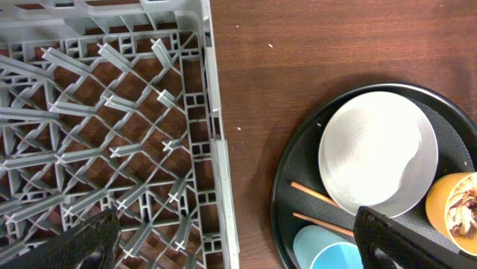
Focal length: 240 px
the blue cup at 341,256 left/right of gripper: Right
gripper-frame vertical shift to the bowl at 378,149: Down: 110 mm
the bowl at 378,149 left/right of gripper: Right
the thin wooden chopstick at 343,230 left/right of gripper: Right
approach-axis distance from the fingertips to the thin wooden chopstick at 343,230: 193 mm
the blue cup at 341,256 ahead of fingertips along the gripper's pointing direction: 134 mm
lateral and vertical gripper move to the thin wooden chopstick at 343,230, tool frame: Right: 158 mm and down: 217 mm
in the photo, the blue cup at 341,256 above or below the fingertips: Below
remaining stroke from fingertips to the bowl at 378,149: 251 mm
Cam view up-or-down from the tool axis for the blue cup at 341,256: Down
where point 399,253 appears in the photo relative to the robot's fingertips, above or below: Below
